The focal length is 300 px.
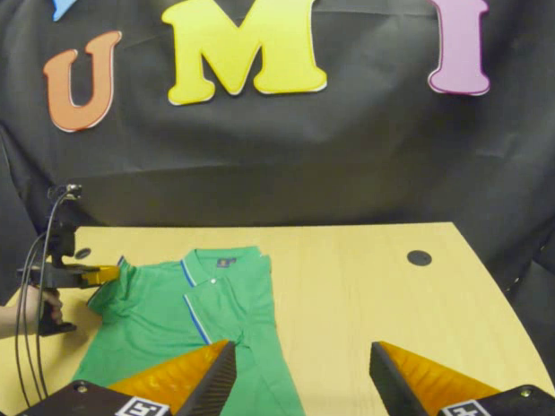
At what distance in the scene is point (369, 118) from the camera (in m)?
0.531

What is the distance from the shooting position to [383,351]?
12.0 cm

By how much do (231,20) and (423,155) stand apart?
1.713ft

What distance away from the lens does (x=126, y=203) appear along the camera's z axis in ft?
2.296

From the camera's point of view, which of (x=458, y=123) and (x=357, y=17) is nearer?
(x=357, y=17)

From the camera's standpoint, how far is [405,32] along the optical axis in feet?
1.394

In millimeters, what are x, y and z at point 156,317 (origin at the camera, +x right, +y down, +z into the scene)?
(-205, 202, 415)

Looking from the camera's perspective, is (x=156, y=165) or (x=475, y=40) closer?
(x=475, y=40)

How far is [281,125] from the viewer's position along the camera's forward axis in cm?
56.4

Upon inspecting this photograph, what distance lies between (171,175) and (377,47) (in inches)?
21.57

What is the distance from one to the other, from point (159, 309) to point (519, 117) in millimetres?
864

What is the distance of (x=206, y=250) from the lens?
59.4 centimetres

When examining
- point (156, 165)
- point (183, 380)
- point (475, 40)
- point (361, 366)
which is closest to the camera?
point (183, 380)

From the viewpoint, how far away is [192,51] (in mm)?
506

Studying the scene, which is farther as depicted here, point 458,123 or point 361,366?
point 458,123

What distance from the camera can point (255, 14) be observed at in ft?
1.493

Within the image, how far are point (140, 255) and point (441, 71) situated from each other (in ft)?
2.578

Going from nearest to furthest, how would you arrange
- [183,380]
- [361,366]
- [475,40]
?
[183,380]
[361,366]
[475,40]

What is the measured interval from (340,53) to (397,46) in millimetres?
117

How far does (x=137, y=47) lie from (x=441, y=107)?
0.687 meters

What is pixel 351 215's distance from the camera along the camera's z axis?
65.7 cm

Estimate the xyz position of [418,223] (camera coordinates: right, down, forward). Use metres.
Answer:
(0.342, 0.041, 0.641)

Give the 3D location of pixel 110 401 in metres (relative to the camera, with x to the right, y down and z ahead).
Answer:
(-0.060, 0.072, 0.063)
